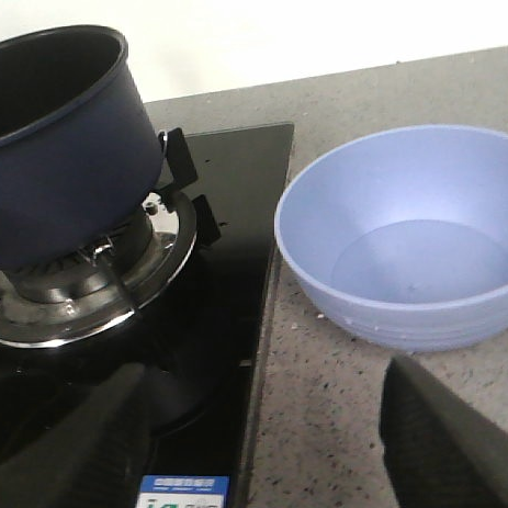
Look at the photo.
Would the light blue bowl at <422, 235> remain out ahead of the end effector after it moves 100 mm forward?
Yes.

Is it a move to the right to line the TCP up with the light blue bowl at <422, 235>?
Yes.

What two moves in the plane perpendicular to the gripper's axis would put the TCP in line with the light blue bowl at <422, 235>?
Right by 104 mm / down by 43 mm.

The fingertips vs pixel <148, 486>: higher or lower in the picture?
Higher.

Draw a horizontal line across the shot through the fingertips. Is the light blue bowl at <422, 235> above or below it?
Above.

